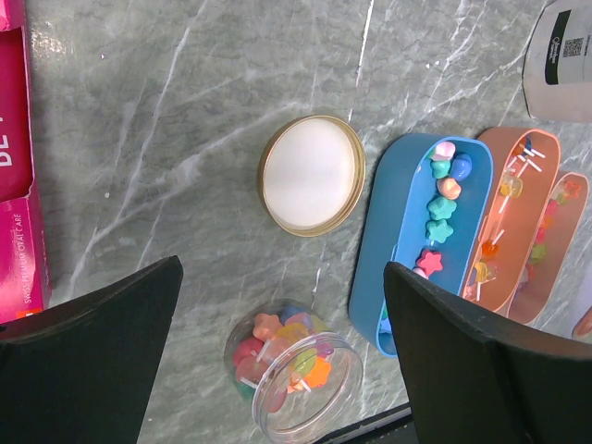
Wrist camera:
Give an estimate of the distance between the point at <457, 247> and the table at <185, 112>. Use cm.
about 26.0 cm
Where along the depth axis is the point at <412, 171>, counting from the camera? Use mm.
about 255 mm
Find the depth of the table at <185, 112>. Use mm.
about 203 mm
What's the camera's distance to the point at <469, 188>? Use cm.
about 31.6 cm
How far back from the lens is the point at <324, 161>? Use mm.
about 260 mm
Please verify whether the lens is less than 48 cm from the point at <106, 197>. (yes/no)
yes
